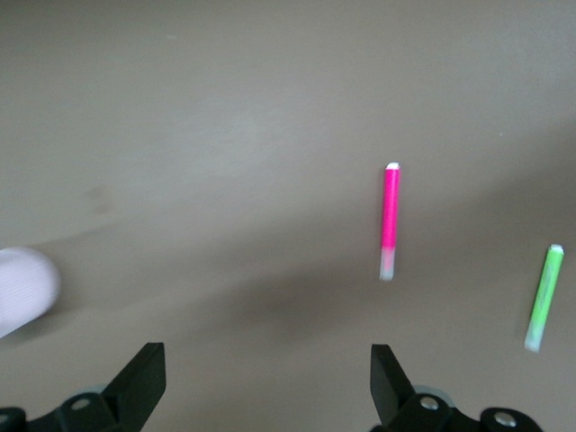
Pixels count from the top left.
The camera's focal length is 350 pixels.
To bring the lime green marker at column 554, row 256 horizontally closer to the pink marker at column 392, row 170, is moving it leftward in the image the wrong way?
no
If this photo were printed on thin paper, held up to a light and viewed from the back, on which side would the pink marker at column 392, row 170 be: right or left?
left
